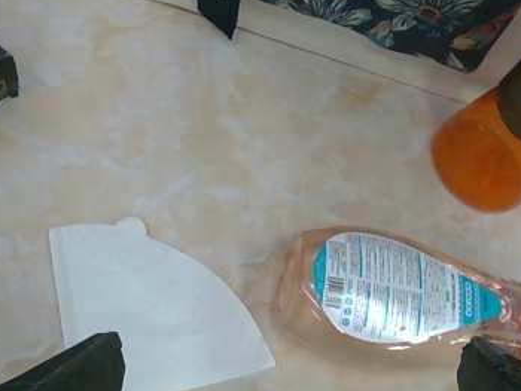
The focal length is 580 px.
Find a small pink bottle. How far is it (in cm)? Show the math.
Position in the image: (366, 295)
Endpoints: (415, 364), (441, 252)
Span in pixels = sqrt((441 - 415)**2 + (364 - 252)**2) = 115 px
True span ~ 7.3 cm
Distance from the camera = focal length * true span / span in pixels = 580 * 7.3 / 115 = 36.8 cm
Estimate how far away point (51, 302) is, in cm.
33.7
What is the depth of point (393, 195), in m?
0.440
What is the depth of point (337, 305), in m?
0.335
